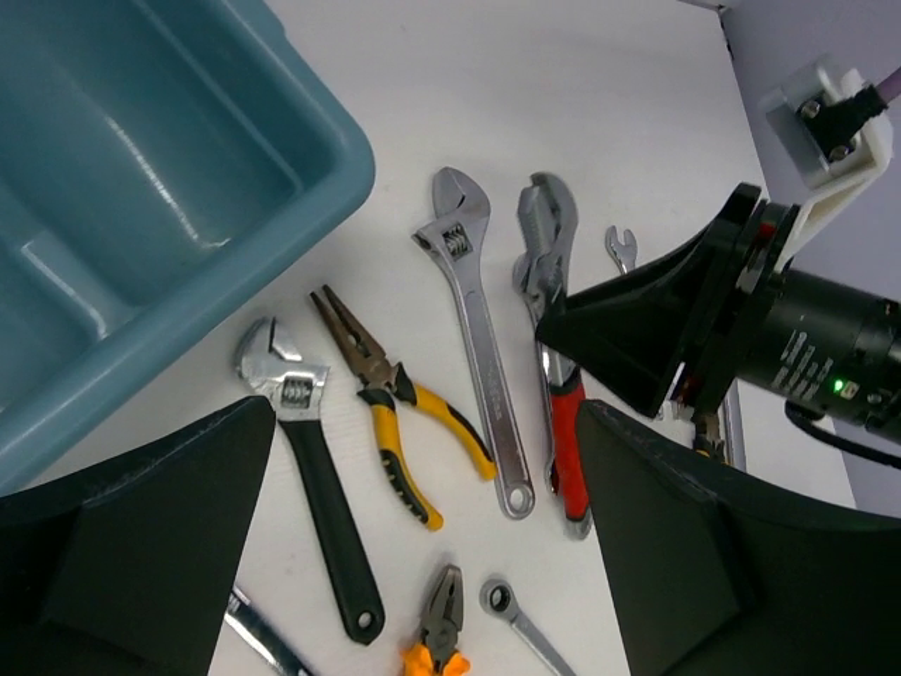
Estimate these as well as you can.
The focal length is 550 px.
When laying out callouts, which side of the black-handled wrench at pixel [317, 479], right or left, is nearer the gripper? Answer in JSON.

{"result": "right"}

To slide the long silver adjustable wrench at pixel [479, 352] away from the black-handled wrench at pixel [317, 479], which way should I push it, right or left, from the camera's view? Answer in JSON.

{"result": "right"}

